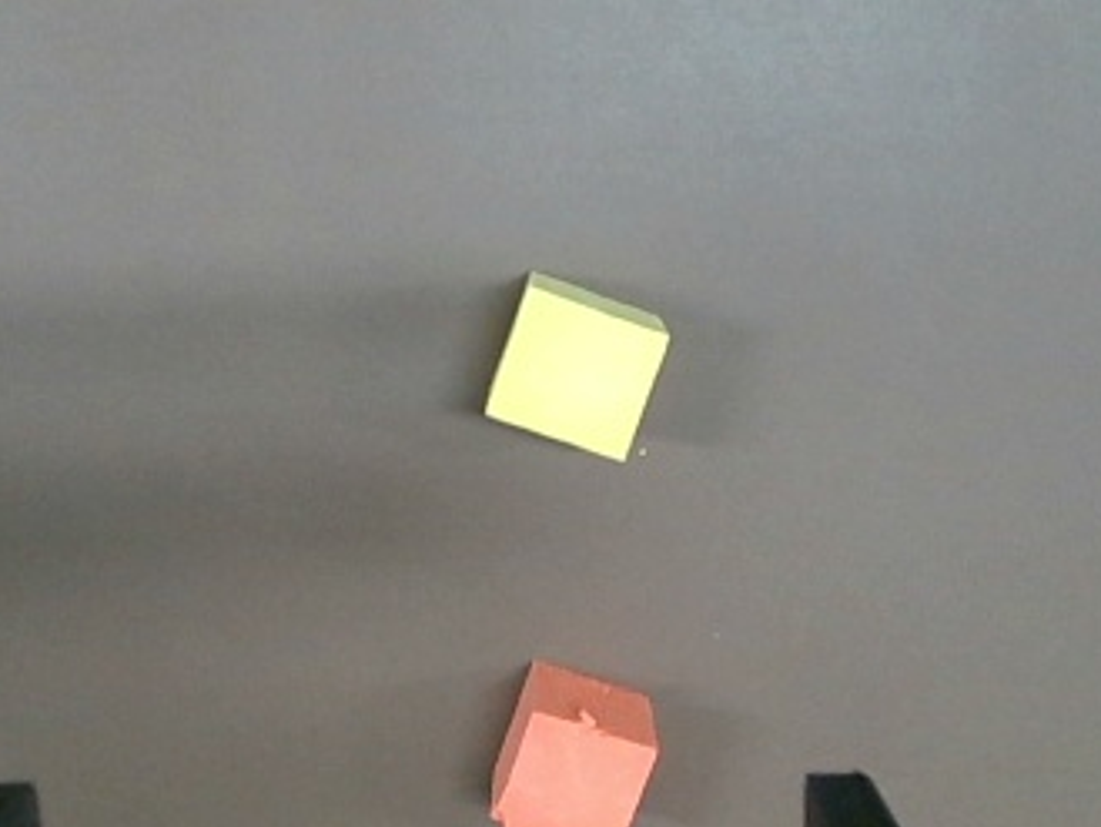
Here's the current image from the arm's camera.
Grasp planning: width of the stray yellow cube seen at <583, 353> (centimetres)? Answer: 6.3 centimetres
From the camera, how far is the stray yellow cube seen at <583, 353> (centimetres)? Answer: 54.3 centimetres
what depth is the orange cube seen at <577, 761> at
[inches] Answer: 22.5 inches
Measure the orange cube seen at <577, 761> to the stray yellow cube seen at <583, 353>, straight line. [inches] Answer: 7.2 inches
